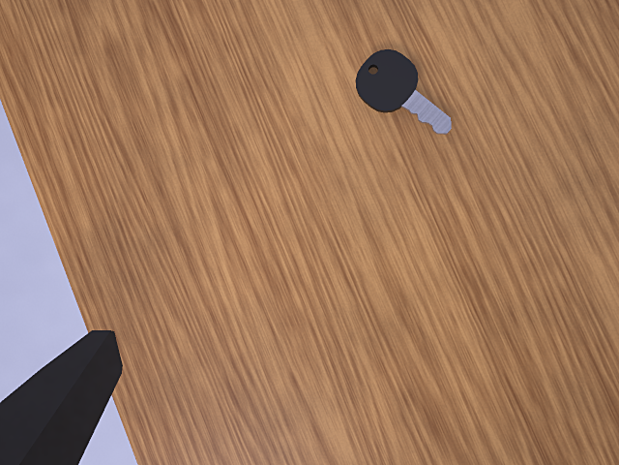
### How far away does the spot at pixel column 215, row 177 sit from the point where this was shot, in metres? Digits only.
0.194

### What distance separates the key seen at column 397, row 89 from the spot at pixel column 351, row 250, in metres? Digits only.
0.069

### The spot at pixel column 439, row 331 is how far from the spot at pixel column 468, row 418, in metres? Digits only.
0.036

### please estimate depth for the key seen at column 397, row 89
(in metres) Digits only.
0.180

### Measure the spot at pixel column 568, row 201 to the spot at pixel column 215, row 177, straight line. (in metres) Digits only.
0.145

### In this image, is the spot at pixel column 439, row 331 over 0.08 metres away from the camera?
Yes.

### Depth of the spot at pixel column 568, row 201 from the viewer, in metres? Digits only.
0.172

